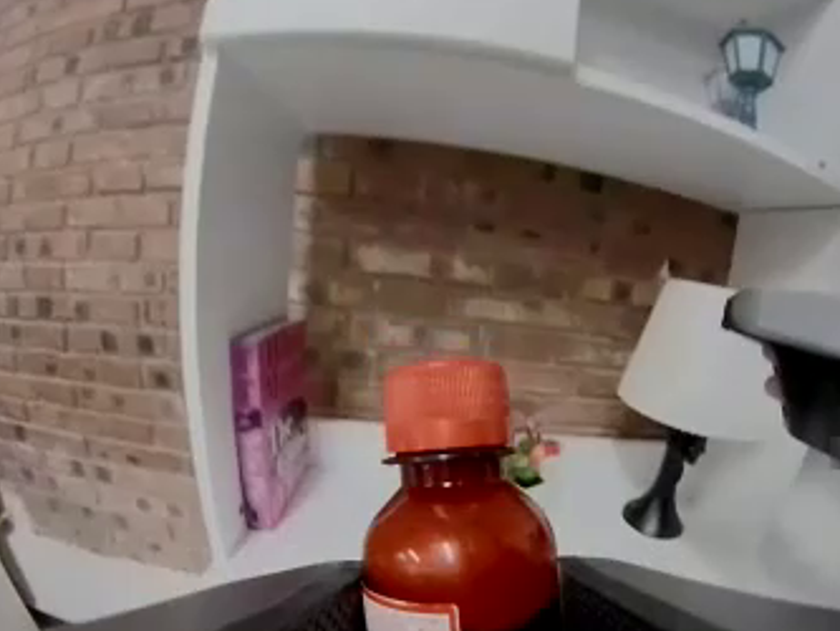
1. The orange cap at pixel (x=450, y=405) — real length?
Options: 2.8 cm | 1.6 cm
2.8 cm
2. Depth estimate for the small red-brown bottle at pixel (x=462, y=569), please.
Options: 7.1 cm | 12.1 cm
7.1 cm
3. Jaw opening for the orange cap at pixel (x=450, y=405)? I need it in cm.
1.9 cm
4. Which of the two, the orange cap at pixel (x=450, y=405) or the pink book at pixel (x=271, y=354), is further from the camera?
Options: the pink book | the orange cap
the pink book
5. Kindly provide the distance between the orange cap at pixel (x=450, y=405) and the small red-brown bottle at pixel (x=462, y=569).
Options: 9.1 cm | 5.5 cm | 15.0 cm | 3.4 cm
3.4 cm
